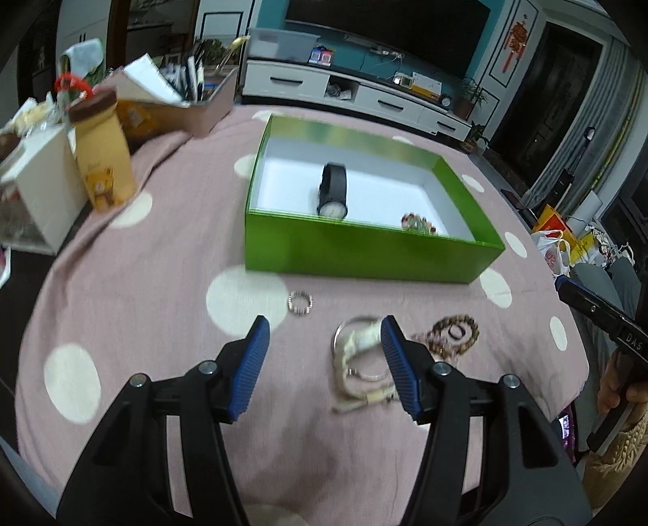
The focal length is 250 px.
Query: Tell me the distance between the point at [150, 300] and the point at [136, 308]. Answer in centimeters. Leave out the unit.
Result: 1.6
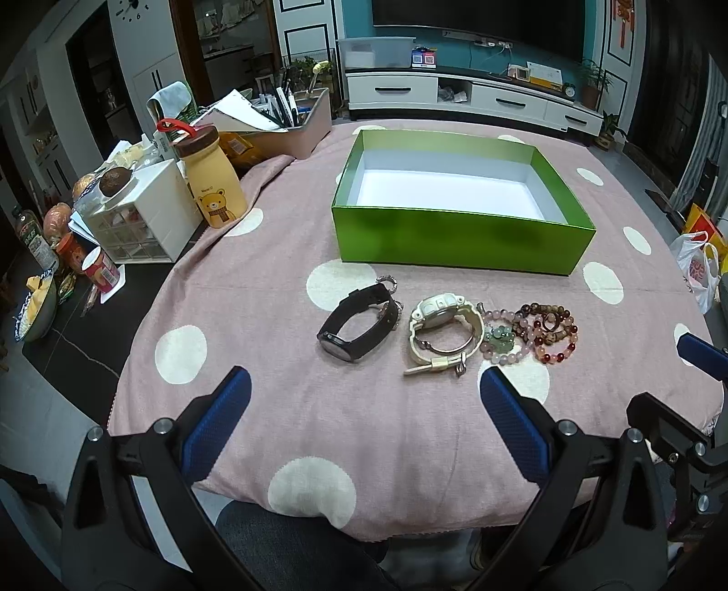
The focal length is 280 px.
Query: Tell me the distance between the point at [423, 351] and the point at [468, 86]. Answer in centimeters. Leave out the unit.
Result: 199.6
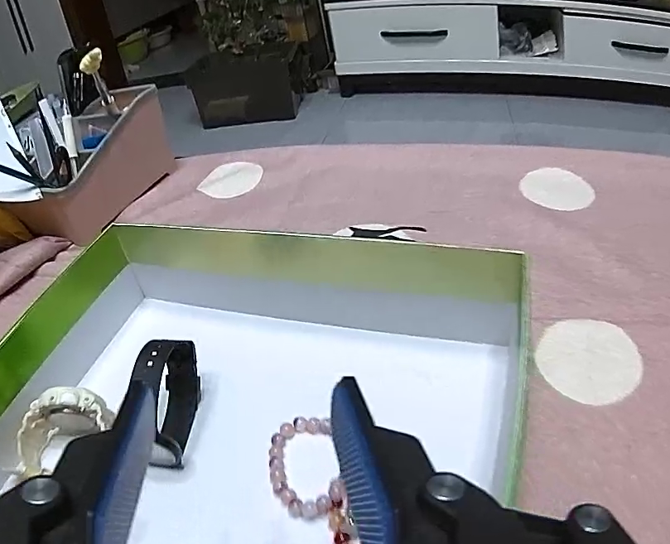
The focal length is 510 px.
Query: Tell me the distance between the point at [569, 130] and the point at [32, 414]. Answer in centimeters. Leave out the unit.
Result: 164.0
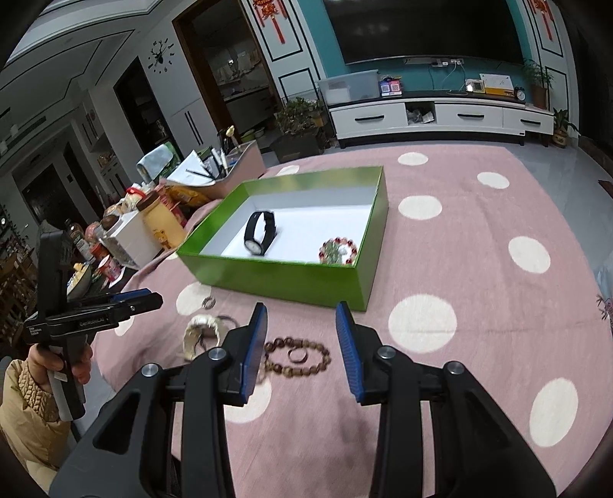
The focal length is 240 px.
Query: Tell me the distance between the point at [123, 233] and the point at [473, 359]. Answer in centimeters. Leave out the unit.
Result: 65.2
